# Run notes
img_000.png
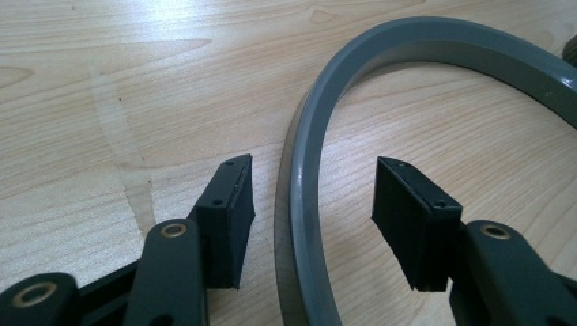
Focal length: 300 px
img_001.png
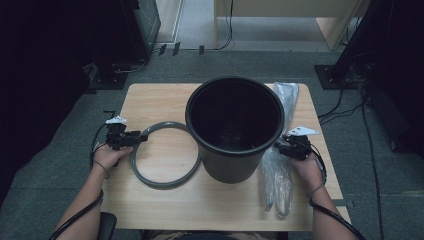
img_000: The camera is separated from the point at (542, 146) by 18 centimetres.
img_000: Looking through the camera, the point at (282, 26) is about 16 centimetres away.
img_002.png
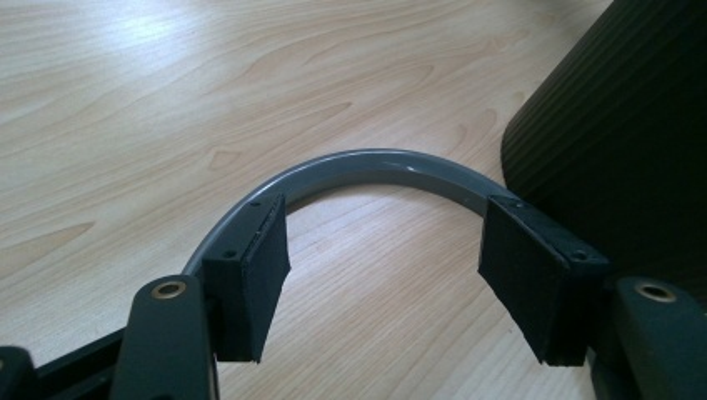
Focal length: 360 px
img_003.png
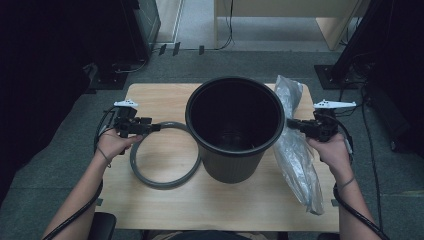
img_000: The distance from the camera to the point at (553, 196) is 16 centimetres.
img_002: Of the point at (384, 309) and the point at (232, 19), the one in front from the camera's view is the point at (384, 309).
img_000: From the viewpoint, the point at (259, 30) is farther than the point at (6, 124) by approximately 6 centimetres.
